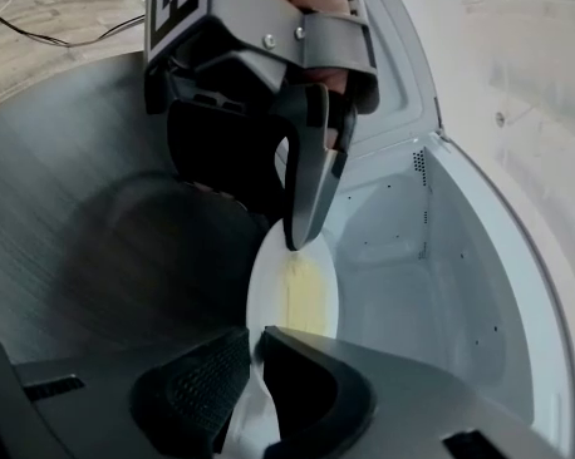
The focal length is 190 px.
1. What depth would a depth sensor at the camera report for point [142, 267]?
4.5in
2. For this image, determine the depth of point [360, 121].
8.5in
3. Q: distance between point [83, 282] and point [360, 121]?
12.1in
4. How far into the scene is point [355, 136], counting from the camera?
9.0in
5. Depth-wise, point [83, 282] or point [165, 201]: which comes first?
Point [83, 282]
